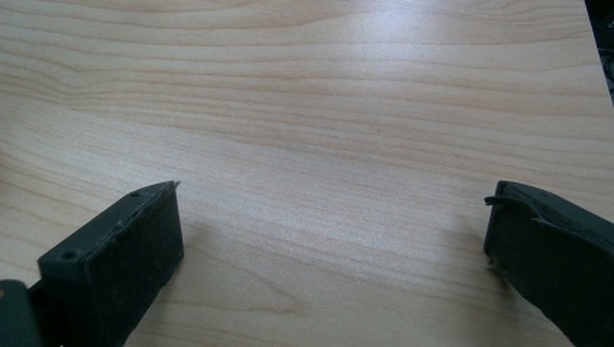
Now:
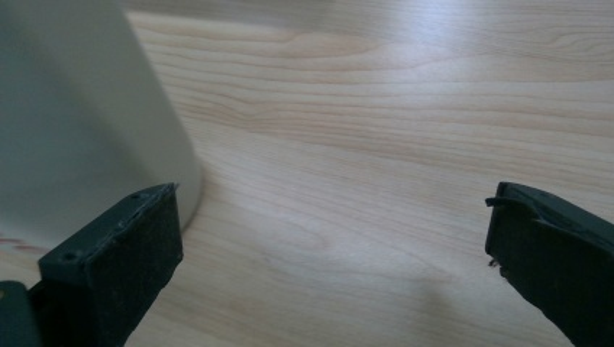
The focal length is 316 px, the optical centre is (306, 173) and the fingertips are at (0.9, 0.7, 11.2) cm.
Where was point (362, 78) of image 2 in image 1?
[232, 39]
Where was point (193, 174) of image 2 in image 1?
out of view
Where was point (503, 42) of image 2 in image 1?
out of view
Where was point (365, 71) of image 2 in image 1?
[238, 30]
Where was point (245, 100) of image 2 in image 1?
[75, 67]
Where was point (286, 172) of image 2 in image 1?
[108, 164]
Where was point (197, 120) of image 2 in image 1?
[3, 94]
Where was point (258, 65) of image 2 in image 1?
[102, 21]
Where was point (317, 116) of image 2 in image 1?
[166, 88]
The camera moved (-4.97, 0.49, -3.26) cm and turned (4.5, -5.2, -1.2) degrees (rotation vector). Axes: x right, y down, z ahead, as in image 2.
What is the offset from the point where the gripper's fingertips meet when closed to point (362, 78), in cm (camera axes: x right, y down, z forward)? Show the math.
Match in image 1: (232, 39)
Lens distortion: small
Corrected for the turn = (232, 39) rotated by (-4.5, 5.2, 1.2) degrees = (266, 68)
Shift in x = 266 - 362 = -96 px
Pixels from centre = 266 - 306 = -40 px
Depth = (focal length * move right - pixels from centre * move ahead) / shift = (316 * (-4.97) - (-40) * (-3.26)) / (-96) = (-1570.52 - 130.4) / (-96) = -1700.92 / (-96) = 17.7 cm
Right of the camera = (x - centre x) * depth / focal length = (362 - 306) * 17.7 / 316 = 3.1 cm
Down from the camera = (y - centre y) * depth / focal length = (78 - 173) * 17.7 / 316 = -5.3 cm
From the fingertips = (right, down, depth) - fingertips = (3.1, -5.3, 17.7) - (0.9, 0.7, 11.2) = (2.2, -6.0, 6.5) cm
Between the fingers? no
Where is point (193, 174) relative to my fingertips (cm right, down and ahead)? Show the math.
Match in image 1: out of view, so can't triangulate
Depth by eye ~ 14.2 cm
Right of the camera = (x - centre x) * depth / focal length = (193 - 306) * 14.2 / 316 = -5.1 cm
Down from the camera = (y - centre y) * depth / focal length = (174 - 173) * 14.2 / 316 = 0.0 cm
From the fingertips = (right, down, depth) - fingertips = (-5.1, 0.0, 14.2) - (0.9, 0.7, 11.2) = (-6.0, -0.7, 3.0) cm
Between the fingers? no
